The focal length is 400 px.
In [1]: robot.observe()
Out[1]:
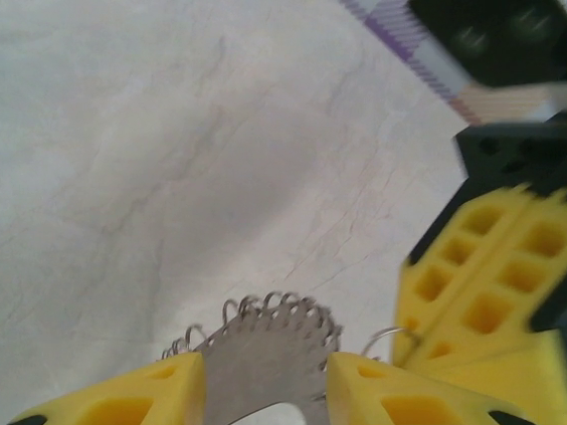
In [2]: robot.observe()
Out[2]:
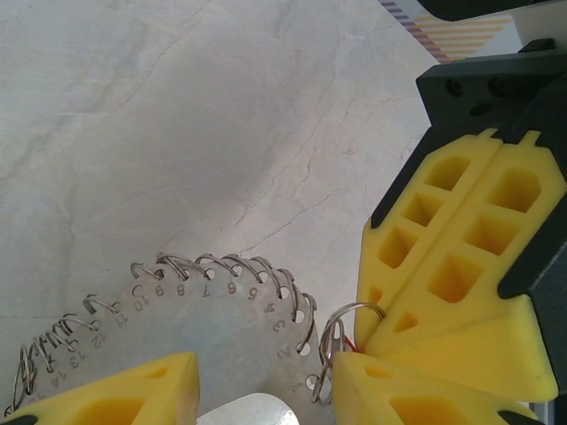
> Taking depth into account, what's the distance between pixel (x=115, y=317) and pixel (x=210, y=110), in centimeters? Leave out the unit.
17.3
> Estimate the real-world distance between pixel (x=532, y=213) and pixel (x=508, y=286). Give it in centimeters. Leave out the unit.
1.6
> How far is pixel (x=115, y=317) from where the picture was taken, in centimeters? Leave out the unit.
12.6
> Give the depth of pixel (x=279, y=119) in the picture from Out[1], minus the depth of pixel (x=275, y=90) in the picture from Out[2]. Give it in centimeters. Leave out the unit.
5.3
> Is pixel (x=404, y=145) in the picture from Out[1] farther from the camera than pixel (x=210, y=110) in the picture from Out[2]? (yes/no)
yes
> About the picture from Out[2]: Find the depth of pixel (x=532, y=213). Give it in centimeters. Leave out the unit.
8.3
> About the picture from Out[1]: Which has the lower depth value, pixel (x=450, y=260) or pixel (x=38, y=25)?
pixel (x=450, y=260)
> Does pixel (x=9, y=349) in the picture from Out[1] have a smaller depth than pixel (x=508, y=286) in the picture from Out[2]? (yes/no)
no
